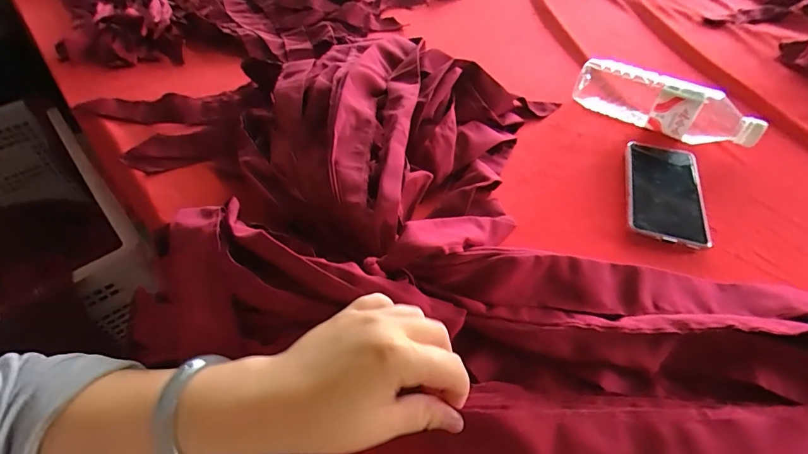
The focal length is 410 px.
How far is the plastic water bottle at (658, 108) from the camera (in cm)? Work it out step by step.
Edge pixels: (576, 80), (764, 133)
Physical size parallel to the image plane: about 25.7 cm
Size in the image = sqrt((764 - 576)^2 + (133 - 80)^2) = 195 px
Depth = focal length * physical size / size in the image = 410 * 25.7 / 195 = 54.0 cm
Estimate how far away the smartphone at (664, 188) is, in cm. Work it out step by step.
Edge pixels: (668, 148), (668, 242)
Physical size parallel to the image plane: about 10.5 cm
Size in the image = 242 - 148 = 94 px
Depth = focal length * physical size / size in the image = 410 * 10.5 / 94 = 45.8 cm
